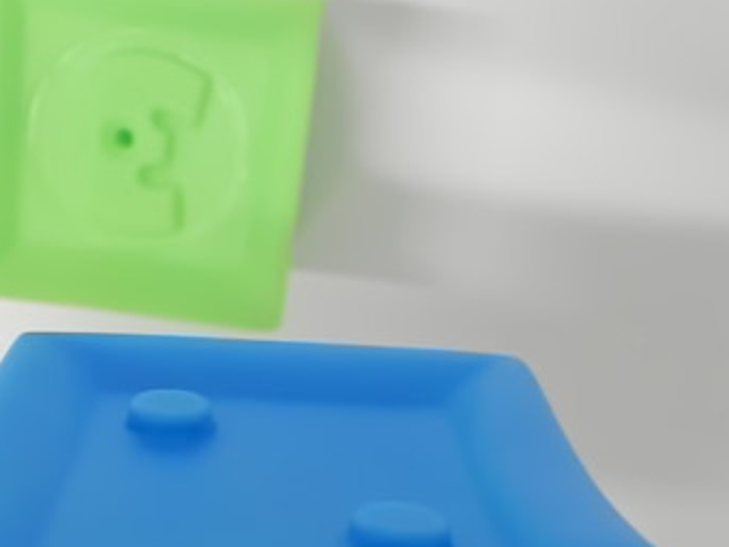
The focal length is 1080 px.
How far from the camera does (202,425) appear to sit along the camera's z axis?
0.092 m

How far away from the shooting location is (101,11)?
17.1cm

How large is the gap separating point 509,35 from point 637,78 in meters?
0.028

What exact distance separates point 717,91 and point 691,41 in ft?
0.038

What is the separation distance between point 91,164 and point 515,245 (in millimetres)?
97

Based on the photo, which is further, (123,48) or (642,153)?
(642,153)

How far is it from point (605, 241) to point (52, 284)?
0.388 ft

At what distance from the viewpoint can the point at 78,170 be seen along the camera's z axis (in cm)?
17.8

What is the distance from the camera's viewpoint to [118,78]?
0.574 ft

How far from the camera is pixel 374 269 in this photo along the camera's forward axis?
235 mm

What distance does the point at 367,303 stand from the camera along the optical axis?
0.236 m

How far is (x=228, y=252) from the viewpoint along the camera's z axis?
18.3cm

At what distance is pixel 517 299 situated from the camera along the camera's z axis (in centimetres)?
23.8

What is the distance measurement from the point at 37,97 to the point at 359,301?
0.088 meters

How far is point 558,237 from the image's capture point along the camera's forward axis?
0.774ft

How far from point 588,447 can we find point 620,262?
0.042m

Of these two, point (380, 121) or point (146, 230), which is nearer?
point (146, 230)

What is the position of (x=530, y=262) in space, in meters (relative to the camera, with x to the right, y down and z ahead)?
(0.035, -0.002, 0.237)

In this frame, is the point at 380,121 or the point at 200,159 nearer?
the point at 200,159

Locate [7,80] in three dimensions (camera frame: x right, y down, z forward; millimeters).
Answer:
(-57, -31, 172)

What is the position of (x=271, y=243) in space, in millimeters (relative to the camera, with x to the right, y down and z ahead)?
(-16, -5, 184)
